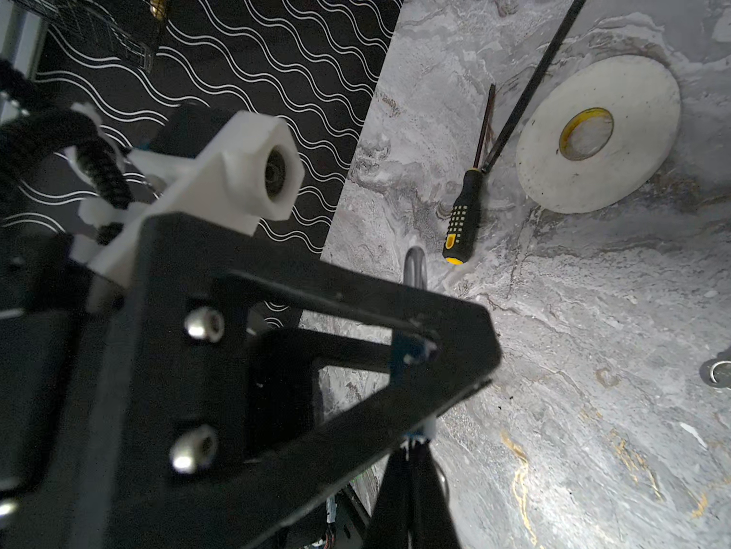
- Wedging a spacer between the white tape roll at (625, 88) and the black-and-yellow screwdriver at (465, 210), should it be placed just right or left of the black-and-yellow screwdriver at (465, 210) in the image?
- right
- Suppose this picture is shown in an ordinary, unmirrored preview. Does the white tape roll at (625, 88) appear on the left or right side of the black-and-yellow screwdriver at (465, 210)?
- right
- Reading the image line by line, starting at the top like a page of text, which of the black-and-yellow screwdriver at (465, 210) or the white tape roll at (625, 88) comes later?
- the black-and-yellow screwdriver
